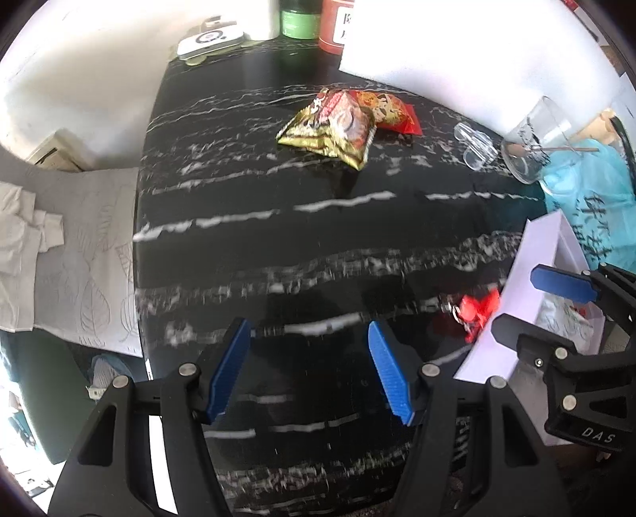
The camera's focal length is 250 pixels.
In this picture, how far from the camera is the spot at (385, 68)? 22.6 centimeters.
Compute the depth of the spot at (382, 336) in camera coordinates. 10.0 centimeters.
How far is the spot at (391, 216) from me, looking through this camera? 20.4 centimeters.
